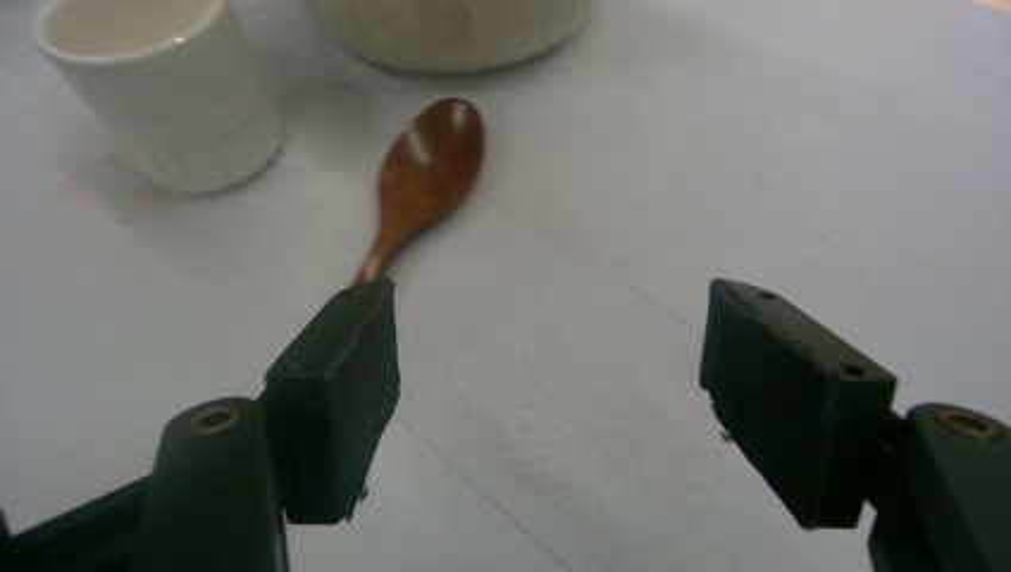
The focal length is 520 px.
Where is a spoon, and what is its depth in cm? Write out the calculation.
Pixel: (430, 170)
Endpoints: (380, 176), (450, 211)
Size in pixels = sqrt((450 - 380)^2 + (211 - 176)^2) = 78 px
True size: about 3.5 cm
Depth = focal length * true size / size in pixels = 520 * 3.5 / 78 = 23.3 cm
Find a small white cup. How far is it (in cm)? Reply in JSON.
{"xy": [153, 56], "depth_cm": 17.0}
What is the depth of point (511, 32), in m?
0.235
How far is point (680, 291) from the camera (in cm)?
19.8
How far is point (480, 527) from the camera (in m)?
0.155
